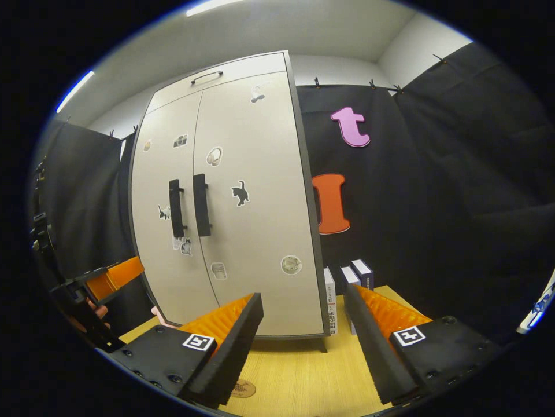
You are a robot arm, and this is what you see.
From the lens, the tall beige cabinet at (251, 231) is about 16 inches away.
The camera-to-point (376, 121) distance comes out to 33 inches.
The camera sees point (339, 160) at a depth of 35 inches.
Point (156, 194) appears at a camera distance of 17 inches.
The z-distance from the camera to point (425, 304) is 30 inches.
